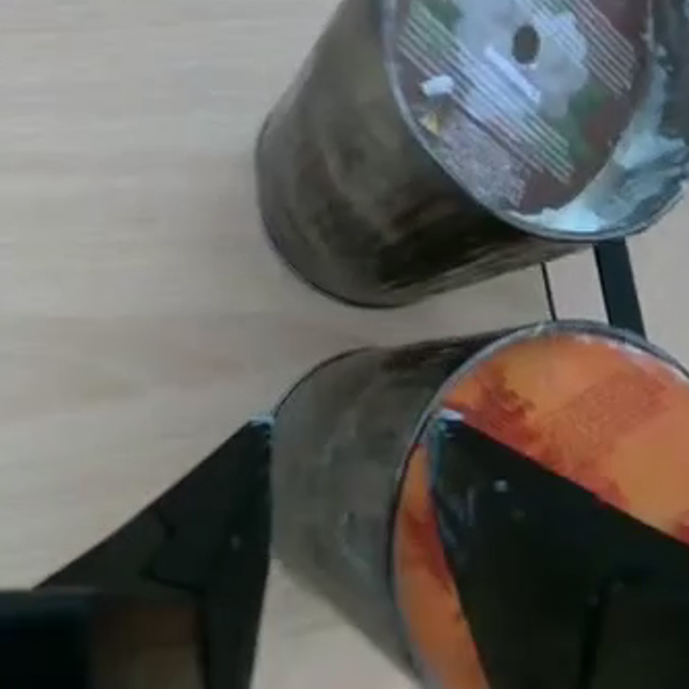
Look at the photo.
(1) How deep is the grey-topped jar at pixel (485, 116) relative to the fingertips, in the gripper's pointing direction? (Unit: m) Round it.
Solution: ~0.04 meters
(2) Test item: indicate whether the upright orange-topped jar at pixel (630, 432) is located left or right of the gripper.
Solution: right
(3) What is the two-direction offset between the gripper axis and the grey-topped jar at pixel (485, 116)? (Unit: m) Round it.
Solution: right: 0.03 meters and up: 0.05 meters
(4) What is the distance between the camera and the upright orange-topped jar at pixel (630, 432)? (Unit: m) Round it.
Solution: ~0.12 meters
